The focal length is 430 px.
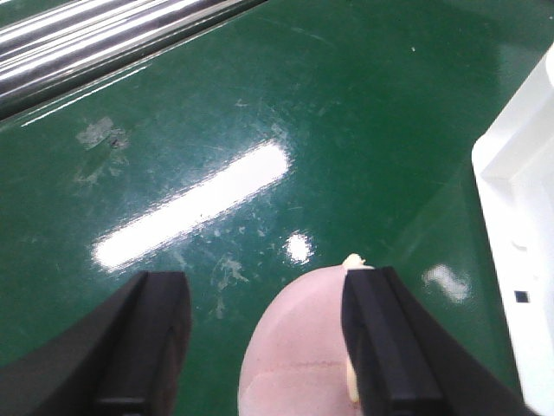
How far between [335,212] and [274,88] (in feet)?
0.349

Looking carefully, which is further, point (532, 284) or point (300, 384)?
point (532, 284)

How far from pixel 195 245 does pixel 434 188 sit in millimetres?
154

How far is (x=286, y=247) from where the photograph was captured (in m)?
0.254

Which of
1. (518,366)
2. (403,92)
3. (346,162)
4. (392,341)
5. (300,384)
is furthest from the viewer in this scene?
(403,92)

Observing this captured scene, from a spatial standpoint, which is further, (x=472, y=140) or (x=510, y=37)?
(x=510, y=37)

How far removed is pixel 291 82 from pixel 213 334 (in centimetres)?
18.4

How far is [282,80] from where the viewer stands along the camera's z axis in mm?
317

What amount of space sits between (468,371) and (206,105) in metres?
0.259

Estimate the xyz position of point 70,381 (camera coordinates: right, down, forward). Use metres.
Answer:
(-0.029, 0.028, 0.065)

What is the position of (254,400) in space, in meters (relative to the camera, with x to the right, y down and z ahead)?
(-0.004, 0.074, 0.152)

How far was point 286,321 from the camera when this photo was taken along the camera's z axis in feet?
0.545

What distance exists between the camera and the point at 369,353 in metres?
0.087

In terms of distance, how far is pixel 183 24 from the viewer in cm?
34.7

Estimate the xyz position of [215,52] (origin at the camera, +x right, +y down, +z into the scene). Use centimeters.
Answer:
(-3.8, -10.6, 33.0)

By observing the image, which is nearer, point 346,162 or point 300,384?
point 300,384

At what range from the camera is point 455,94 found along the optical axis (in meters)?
0.310

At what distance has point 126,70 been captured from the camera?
322 mm

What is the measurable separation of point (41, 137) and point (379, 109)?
0.764 ft

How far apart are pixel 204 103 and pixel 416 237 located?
0.553ft

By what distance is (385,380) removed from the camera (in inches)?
2.94

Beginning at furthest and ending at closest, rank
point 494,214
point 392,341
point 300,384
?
1. point 494,214
2. point 300,384
3. point 392,341

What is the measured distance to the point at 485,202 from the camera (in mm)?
257
